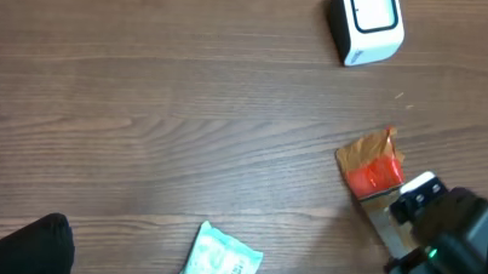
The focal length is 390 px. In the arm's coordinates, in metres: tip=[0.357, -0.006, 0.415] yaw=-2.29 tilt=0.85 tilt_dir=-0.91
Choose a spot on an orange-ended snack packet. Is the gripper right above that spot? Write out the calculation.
Orange-ended snack packet: pixel (371, 158)
Spot straight below the gripper: (197, 248)
Gap right in the image ≈ 0.215 m
Gap up in the image ≈ 0.115 m
Image right, in the arm's axes = (cos(yaw), sin(yaw)) = (cos(-2.29), sin(-2.29)) = (-0.659, -0.752)
Image up, in the arm's axes = (-sin(yaw), cos(yaw)) = (0.752, -0.659)
Move = gap right × image right + gap up × image up = 0.215 × (-0.659, -0.752) + 0.115 × (0.752, -0.659) = (-0.055, -0.237) m
Target = tip + move = (0.357, -0.006) + (-0.055, -0.237) = (0.302, -0.243) m
Length of the move = √((-0.055)² + (-0.237)²) = 0.243 m
Lined up (within 0.02 m)? 0.243 ≥ 0.02, so no
